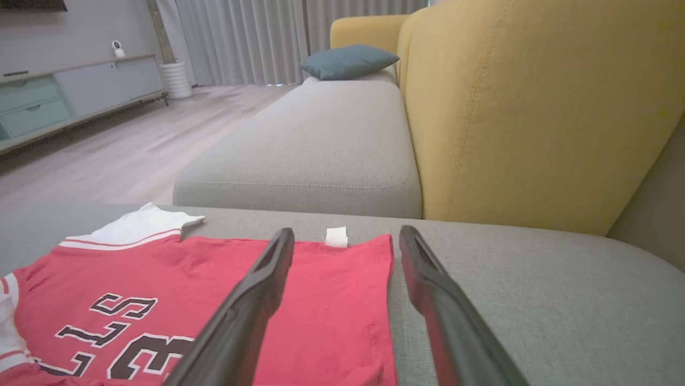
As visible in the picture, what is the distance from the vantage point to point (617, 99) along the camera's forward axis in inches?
12.43

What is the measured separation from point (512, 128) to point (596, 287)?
0.715 feet

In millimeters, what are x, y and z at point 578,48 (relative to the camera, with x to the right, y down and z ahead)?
(279, -196, 297)

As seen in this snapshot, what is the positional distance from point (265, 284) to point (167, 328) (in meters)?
0.21

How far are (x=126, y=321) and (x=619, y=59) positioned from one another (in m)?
0.60

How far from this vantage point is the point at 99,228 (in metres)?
0.37

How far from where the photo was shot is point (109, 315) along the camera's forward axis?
23.7 cm

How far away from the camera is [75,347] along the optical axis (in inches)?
8.29

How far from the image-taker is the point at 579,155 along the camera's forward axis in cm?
36.1

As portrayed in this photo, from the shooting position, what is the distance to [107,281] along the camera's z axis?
273 mm

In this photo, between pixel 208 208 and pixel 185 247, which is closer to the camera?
pixel 185 247

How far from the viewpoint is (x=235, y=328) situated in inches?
2.59

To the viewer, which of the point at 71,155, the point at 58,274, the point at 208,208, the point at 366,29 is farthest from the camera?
the point at 366,29

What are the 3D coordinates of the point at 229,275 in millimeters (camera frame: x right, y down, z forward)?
(-118, 64, 276)

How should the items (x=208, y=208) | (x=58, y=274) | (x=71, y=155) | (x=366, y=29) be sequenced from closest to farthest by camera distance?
1. (x=58, y=274)
2. (x=208, y=208)
3. (x=71, y=155)
4. (x=366, y=29)

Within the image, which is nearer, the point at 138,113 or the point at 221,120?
the point at 221,120

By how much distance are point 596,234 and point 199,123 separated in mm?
2465

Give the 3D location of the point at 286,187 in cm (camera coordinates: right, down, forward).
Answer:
(-11.6, -5.5, 54.5)

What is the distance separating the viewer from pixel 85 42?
2167 millimetres

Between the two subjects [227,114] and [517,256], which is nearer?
[517,256]

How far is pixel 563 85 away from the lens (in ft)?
1.05

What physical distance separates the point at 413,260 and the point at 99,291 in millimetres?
328

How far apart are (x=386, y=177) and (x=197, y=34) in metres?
4.06
